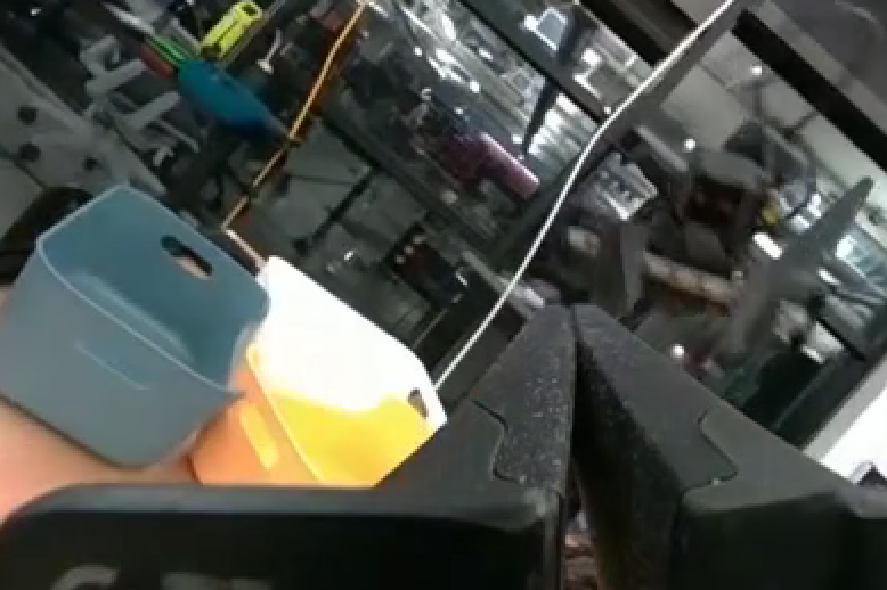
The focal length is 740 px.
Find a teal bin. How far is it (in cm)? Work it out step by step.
Position in the image: (94, 370)
Opposite edges: (25, 266), (235, 394)
Span in the image = √((235 - 25)² + (394 - 266)²) = 246 px
Real span ≈ 13.2 cm
Distance from the camera = focal length · real span / span in the image = 740 · 13.2 / 246 = 39.7 cm
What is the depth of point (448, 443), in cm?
6.5
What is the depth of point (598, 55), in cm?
350.2
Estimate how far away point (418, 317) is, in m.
3.594
